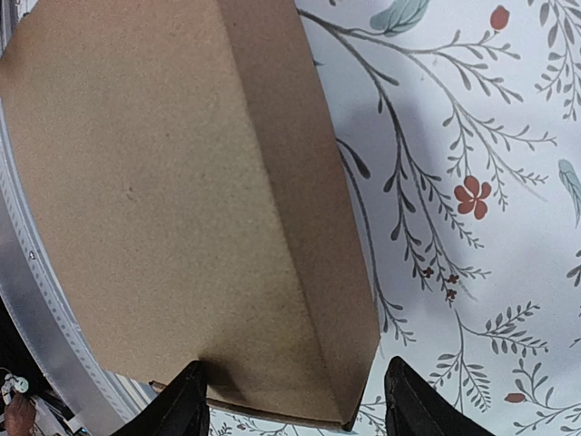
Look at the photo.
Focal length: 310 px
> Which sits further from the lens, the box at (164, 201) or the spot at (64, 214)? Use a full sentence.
Between the box at (164, 201) and the spot at (64, 214), the one that lies farther from the camera is the spot at (64, 214).
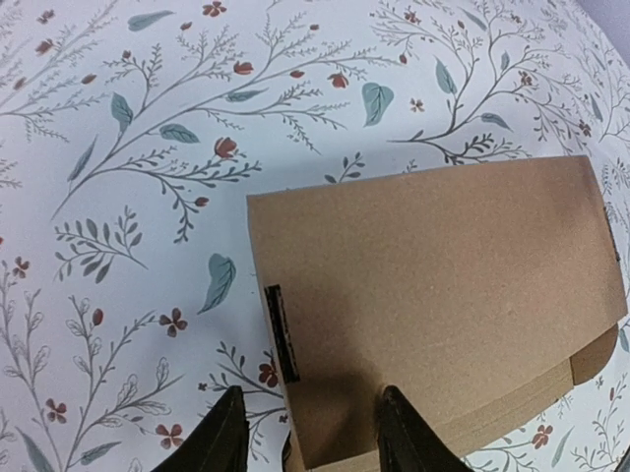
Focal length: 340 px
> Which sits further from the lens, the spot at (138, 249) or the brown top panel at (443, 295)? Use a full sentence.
Between the spot at (138, 249) and the brown top panel at (443, 295), the one that lies farther from the camera is the spot at (138, 249).
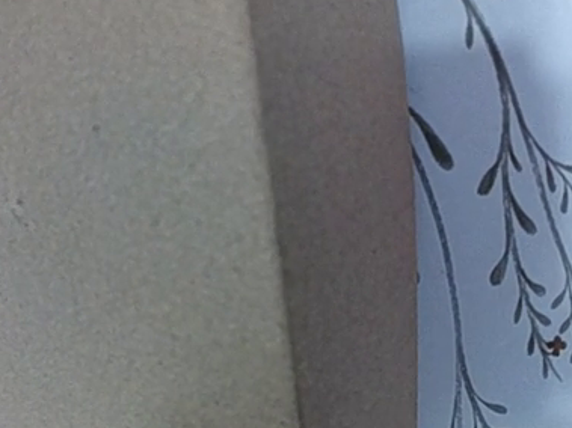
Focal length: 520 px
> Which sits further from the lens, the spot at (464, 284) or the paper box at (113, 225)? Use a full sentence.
Between the spot at (464, 284) and the paper box at (113, 225), the one that lies farther from the camera is the spot at (464, 284).
